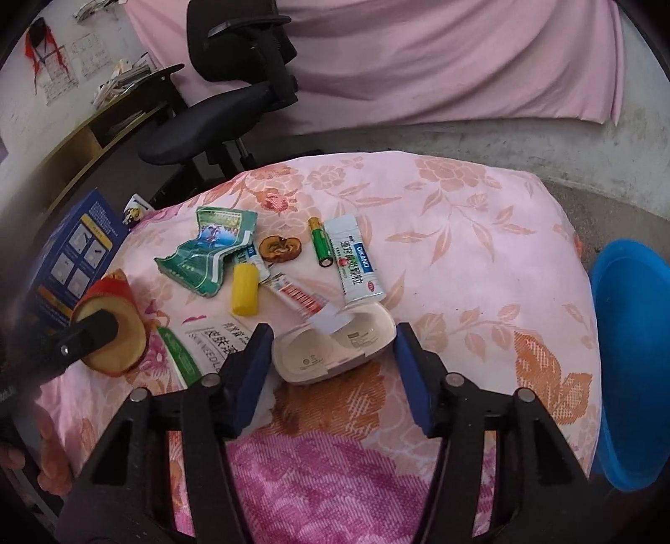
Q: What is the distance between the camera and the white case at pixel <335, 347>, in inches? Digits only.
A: 4.3
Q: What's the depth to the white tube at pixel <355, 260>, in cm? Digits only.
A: 16.7
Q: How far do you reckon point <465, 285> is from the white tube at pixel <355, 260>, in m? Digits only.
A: 0.072
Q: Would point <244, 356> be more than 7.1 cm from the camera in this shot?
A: Yes.
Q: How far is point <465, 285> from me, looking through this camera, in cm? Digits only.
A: 13.4
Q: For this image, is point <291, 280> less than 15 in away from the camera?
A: Yes.
